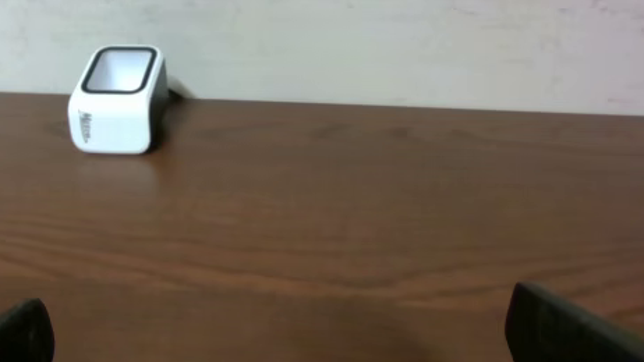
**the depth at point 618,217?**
about 42.8 cm

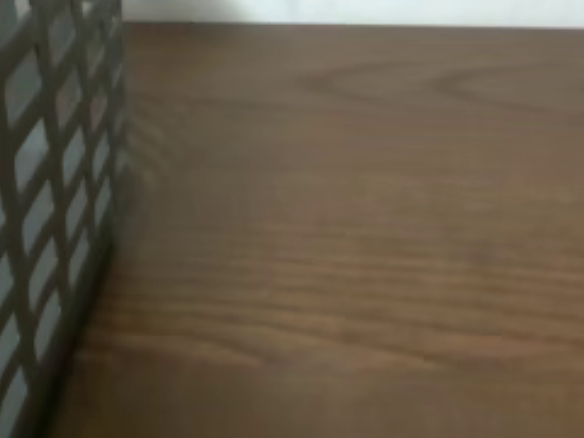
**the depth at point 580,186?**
about 42.0 cm

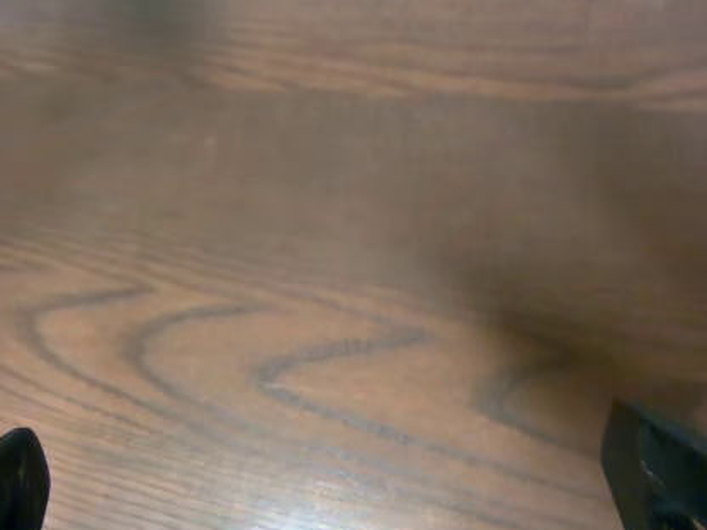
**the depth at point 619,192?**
about 36.3 cm

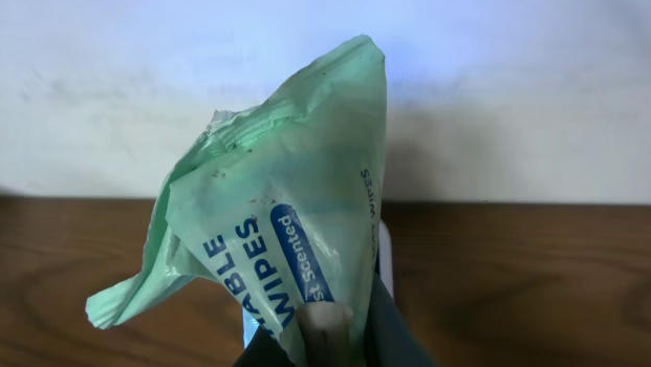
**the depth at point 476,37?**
about 17.0 cm

